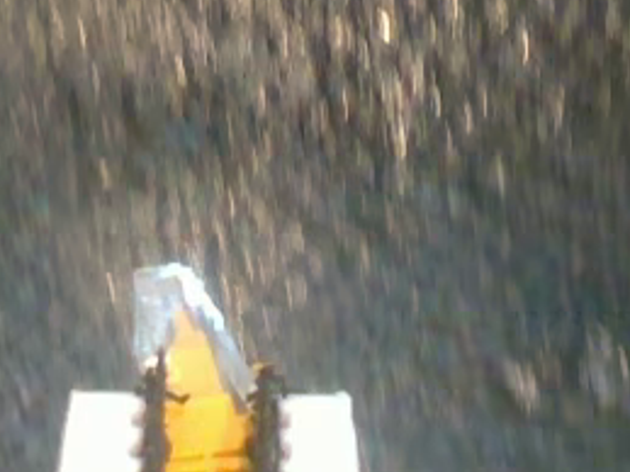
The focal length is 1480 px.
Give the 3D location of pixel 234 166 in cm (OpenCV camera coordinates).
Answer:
(-2.0, -1.7, 36.9)

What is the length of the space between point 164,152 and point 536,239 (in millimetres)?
98

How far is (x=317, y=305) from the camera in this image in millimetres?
370

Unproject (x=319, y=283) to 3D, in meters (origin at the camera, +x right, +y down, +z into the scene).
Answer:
(0.001, 0.012, 0.371)

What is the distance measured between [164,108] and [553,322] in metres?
0.11

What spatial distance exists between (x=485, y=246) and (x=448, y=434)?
48 mm

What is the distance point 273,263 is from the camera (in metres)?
0.37

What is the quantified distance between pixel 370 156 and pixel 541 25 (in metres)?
0.06

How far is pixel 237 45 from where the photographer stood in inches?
14.64

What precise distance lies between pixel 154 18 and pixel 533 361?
0.13 metres

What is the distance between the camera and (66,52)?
1.189 ft

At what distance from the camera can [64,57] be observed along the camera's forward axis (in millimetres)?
362

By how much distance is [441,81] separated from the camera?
1.255 ft

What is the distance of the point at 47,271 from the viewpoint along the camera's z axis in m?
0.36

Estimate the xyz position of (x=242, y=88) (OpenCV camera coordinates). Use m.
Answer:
(-0.018, -0.037, 0.371)

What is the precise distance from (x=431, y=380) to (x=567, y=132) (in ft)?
0.24

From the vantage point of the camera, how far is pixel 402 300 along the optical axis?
14.75 inches

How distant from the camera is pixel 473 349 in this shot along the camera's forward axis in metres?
0.38
